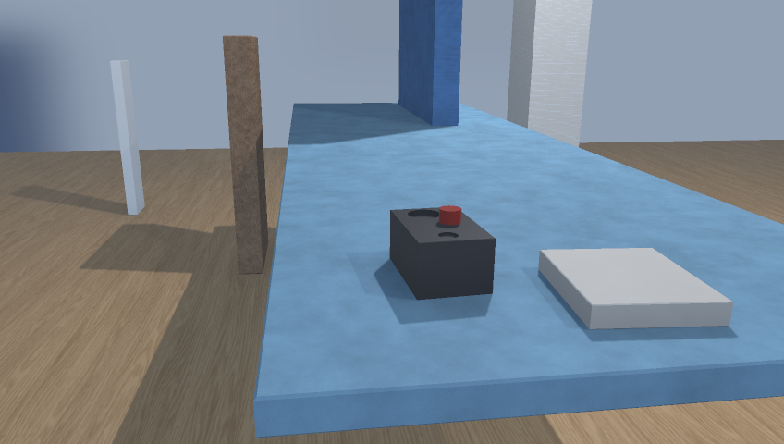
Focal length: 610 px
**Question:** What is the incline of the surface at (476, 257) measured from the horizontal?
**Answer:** 90°.

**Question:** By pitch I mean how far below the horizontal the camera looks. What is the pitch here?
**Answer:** 16°.

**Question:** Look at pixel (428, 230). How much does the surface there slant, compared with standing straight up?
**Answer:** 90°.

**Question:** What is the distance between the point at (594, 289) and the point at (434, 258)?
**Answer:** 13.3 cm.

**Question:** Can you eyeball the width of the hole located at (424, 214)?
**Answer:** 3.3 cm.

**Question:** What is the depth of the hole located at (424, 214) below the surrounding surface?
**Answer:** 0.6 cm.

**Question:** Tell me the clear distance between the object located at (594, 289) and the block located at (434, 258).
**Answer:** 5.9 cm.

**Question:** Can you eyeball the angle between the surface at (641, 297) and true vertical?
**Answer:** 90°.

